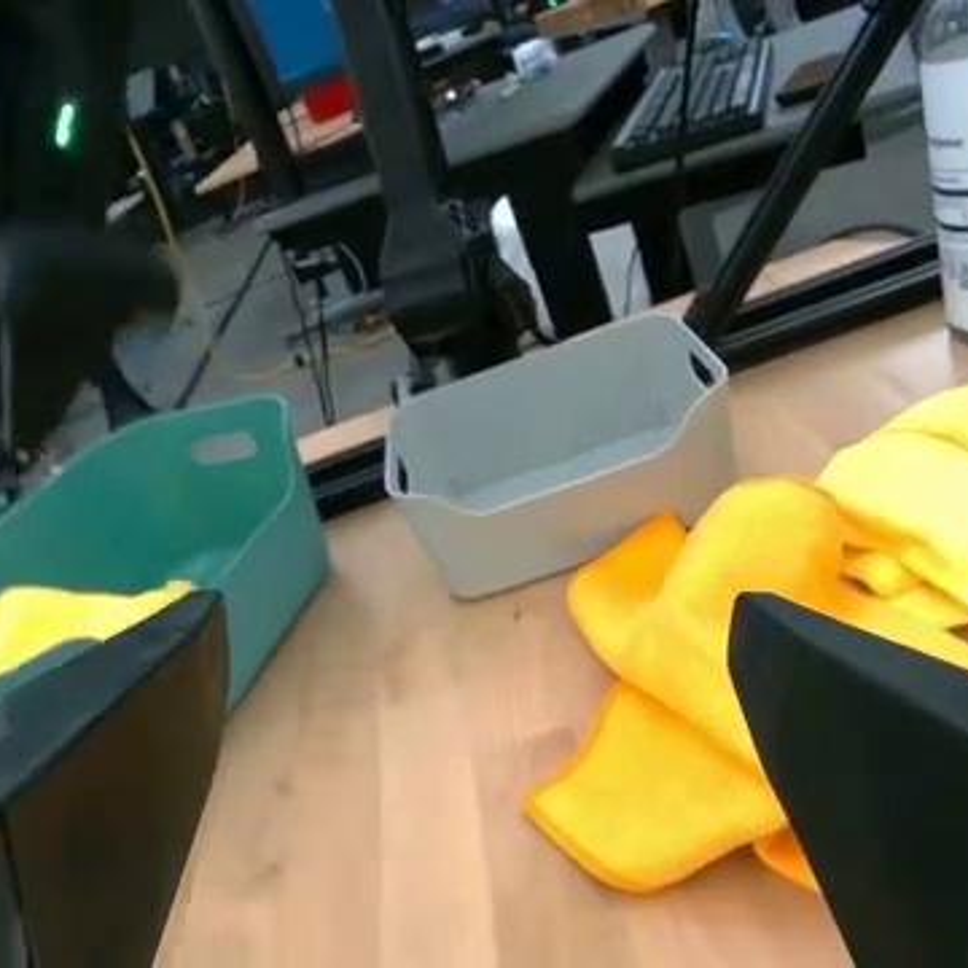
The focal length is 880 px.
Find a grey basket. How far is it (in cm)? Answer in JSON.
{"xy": [571, 445], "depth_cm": 59.5}
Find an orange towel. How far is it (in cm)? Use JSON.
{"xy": [660, 802], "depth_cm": 32.2}
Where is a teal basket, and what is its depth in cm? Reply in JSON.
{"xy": [176, 501], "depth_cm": 65.7}
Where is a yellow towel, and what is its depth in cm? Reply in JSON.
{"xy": [25, 619], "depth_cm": 49.3}
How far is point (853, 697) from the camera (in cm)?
8.2
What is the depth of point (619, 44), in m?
1.32
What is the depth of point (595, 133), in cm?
102.9
